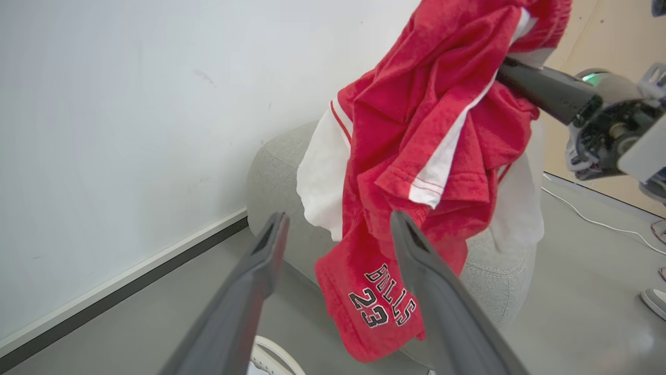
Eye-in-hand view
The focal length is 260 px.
### Is pixel (324, 89) more distant from the camera than 200 centimeters?
A) No
B) Yes
A

### Estimate how far pixel (617, 245) lies from pixel (616, 253) in the physical scene.
A) 6.8 centimeters
B) 9.6 centimeters
A

### Guess how far pixel (301, 246) is from the lens.
A) 99.3 centimeters
B) 50.9 centimeters
C) 376.8 centimeters
D) 193.4 centimeters
B

